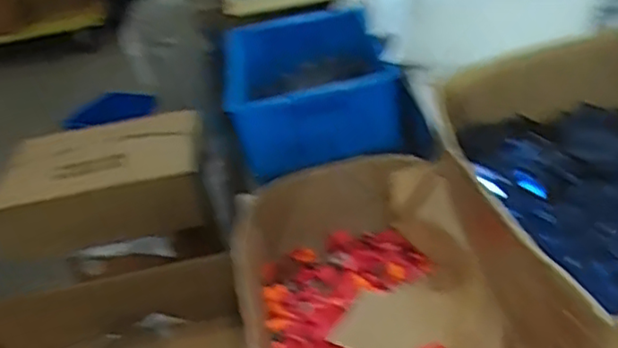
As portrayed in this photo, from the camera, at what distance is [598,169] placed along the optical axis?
626 millimetres

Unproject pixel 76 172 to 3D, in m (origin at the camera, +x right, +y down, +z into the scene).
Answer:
(-0.517, -0.003, 1.480)

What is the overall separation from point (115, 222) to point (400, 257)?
2.505ft

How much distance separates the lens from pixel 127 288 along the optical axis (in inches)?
40.05

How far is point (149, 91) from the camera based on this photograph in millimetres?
2671

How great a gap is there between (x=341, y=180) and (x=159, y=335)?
1.380 ft

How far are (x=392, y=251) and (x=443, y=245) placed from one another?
0.632 ft

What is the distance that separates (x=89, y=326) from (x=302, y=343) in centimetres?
44.9

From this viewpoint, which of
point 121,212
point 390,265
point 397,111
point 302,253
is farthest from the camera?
point 121,212

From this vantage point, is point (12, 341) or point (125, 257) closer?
point (12, 341)

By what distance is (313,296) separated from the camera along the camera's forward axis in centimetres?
85.6

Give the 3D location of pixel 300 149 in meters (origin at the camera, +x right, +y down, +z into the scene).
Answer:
(-0.015, -0.046, 1.205)

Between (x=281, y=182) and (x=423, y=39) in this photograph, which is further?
(x=423, y=39)

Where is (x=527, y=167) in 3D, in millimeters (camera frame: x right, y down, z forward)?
(229, -7, 668)

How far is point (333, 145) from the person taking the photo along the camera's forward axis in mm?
1216

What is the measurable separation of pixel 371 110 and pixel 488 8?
29.0 cm

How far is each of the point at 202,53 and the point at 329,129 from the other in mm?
1100

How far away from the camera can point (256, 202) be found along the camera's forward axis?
934 millimetres

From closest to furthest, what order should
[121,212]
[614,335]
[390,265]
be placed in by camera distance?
1. [614,335]
2. [390,265]
3. [121,212]

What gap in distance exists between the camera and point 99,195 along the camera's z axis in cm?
140.8

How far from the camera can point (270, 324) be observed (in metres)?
0.811

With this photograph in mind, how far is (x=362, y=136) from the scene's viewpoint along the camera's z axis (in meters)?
1.205

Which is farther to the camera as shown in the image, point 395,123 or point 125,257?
point 125,257
